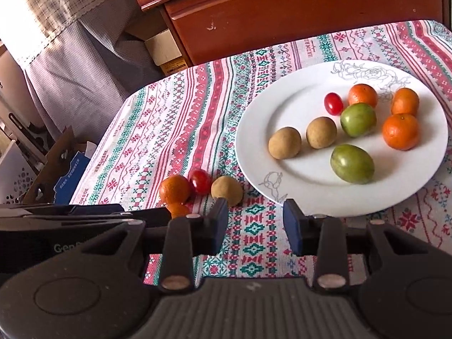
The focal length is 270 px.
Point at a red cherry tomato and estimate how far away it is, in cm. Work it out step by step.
Position in the image: (200, 180)
Edges: (197, 193), (202, 169)
Size in the image = sqrt((202 - 197)^2 + (193 - 169)^2) = 25 px
Physical size ≈ 2.3 cm
Depth = focal length * physical size / size in the image = 270 * 2.3 / 25 = 24.8 cm
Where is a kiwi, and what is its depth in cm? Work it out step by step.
Position in the image: (285, 142)
Edges: (268, 146), (301, 139)
Size in the image = sqrt((301 - 268)^2 + (146 - 139)^2) = 34 px
Physical size ≈ 3.0 cm
Depth = focal length * physical size / size in the image = 270 * 3.0 / 34 = 23.8 cm
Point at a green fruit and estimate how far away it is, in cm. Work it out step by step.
Position in the image: (350, 162)
Edges: (346, 181), (358, 147)
Size in the image = sqrt((358 - 346)^2 + (181 - 147)^2) = 36 px
Physical size ≈ 2.7 cm
Depth = focal length * physical size / size in the image = 270 * 2.7 / 36 = 20.2 cm
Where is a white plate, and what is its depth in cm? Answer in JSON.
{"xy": [293, 101], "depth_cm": 29.2}
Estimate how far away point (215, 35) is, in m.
0.398
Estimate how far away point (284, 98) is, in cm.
29.7
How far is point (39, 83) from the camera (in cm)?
49.4
